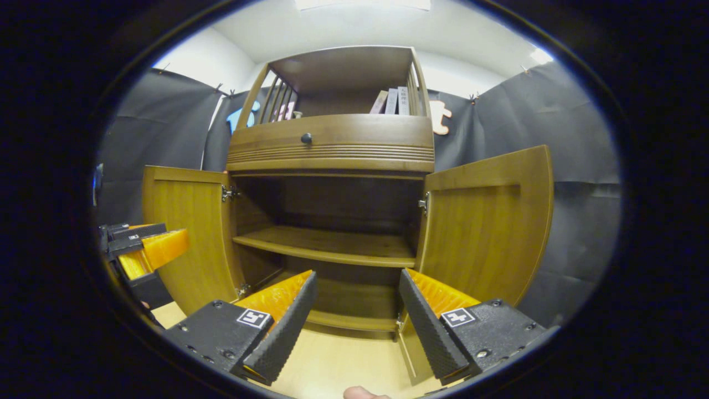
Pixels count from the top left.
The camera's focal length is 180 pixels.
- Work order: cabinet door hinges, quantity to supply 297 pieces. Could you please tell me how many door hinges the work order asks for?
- The work order asks for 297 pieces.
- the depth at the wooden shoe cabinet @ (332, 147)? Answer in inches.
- ~14.4 inches
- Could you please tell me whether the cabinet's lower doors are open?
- Yes, they are open.
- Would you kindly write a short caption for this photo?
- A robotic gripper faces a wooden cabinet with empty lower shelves and a few books on top.
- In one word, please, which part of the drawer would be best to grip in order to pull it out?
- Knob
